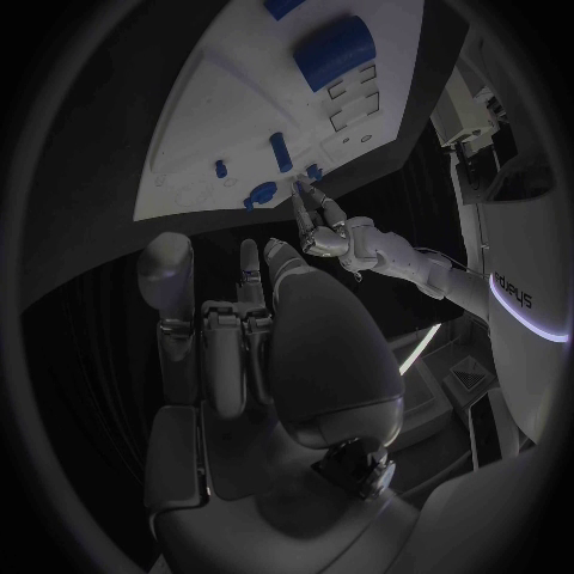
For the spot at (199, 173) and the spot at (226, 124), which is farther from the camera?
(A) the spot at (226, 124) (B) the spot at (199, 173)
B
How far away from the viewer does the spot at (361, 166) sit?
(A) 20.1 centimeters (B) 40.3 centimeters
B
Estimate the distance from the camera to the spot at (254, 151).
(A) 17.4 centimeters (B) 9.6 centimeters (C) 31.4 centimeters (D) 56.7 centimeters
A
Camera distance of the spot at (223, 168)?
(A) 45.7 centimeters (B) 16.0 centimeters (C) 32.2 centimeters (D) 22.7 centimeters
B
